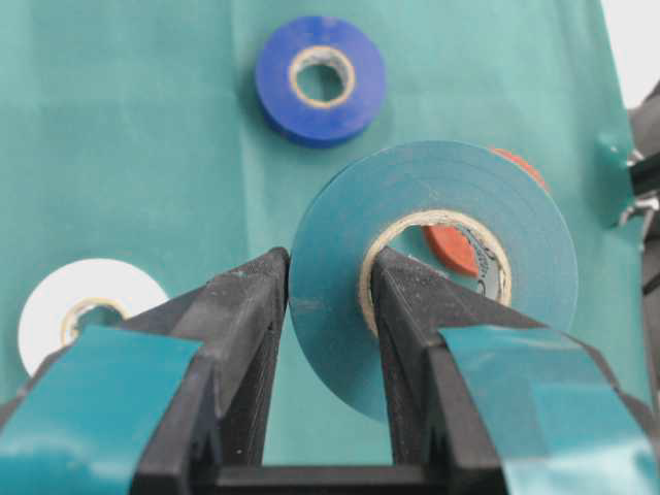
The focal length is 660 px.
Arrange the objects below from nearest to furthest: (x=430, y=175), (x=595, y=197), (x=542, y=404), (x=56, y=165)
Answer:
(x=542, y=404) → (x=430, y=175) → (x=56, y=165) → (x=595, y=197)

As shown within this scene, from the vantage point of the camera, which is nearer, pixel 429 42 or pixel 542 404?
pixel 542 404

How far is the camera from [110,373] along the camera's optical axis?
0.08 metres

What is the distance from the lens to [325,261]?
0.15 metres

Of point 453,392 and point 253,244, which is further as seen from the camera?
point 253,244

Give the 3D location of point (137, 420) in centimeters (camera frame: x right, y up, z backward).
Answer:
(-2.1, -2.1, -7.6)

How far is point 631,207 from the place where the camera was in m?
0.39

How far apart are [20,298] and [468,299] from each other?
0.990ft

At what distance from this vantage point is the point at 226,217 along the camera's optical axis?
14.74 inches

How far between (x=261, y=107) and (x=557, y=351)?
315 mm

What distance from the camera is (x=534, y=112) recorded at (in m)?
0.41

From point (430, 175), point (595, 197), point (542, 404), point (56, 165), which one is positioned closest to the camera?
point (542, 404)

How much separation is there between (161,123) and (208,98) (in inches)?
1.23

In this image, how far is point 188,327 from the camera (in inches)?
4.13

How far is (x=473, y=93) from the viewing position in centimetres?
40.7

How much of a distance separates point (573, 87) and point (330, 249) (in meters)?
0.33

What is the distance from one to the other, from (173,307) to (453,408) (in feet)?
0.18

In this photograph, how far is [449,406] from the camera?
8.1 centimetres

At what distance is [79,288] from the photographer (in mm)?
340

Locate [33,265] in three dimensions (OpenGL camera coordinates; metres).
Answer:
(-0.156, -0.012, -0.356)

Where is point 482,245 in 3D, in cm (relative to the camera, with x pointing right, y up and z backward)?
(3.7, -0.1, -14.8)

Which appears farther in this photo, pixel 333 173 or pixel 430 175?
pixel 333 173

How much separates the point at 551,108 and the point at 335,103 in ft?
0.46
